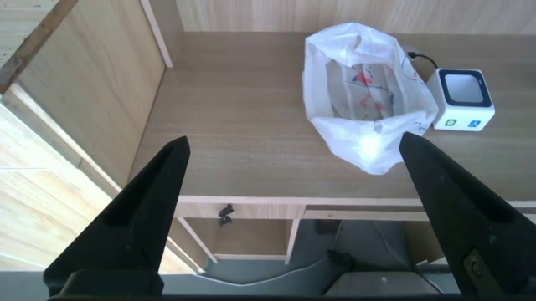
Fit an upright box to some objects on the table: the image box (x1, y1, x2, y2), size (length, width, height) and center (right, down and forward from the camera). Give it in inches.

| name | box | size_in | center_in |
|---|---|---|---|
| white plastic bag | [303, 23, 438, 175] | [11.3, 9.3, 4.4] | [7.0, -4.0, 20.7] |

